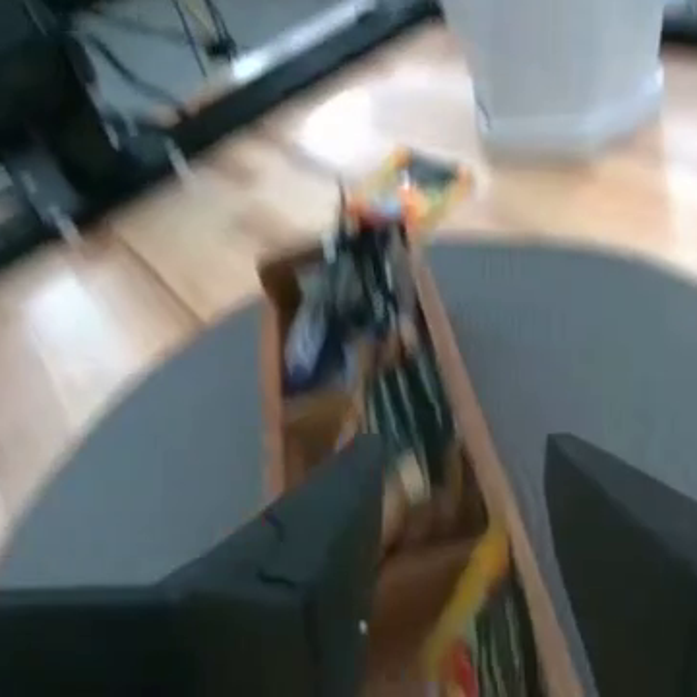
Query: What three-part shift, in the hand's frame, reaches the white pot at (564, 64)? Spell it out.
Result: Right eight centimetres / up eight centimetres / forward thirty centimetres.
